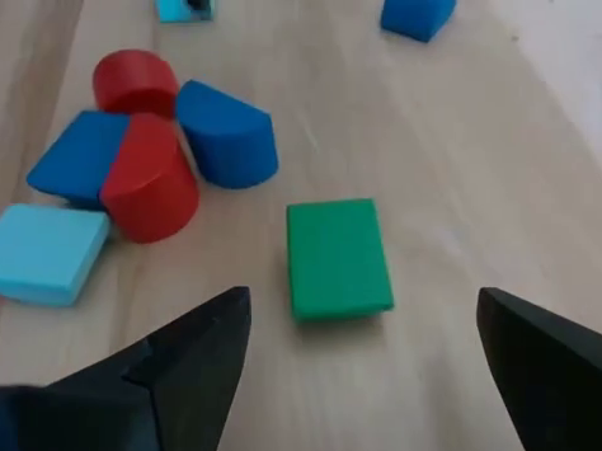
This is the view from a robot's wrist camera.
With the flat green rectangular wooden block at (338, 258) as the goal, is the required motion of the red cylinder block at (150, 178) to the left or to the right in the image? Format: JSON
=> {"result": "right"}
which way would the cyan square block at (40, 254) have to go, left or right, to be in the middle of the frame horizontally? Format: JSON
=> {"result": "right"}
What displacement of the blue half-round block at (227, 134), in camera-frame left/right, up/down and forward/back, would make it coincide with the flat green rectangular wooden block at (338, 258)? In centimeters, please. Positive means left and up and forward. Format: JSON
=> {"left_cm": -3.7, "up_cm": -4.2, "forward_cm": -1.7}
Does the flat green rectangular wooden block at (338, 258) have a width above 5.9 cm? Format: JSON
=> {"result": false}
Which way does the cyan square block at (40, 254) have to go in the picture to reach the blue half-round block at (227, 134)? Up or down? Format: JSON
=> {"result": "up"}
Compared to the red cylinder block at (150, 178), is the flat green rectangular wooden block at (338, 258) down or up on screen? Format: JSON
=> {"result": "down"}
